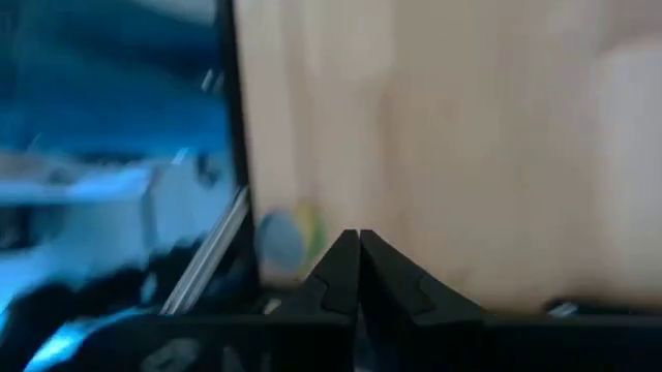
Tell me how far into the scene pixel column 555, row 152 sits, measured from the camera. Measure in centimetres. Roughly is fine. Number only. 24
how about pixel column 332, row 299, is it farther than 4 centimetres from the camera Yes
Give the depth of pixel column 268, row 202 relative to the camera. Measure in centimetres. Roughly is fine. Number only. 40
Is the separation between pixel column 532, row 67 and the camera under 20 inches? Yes
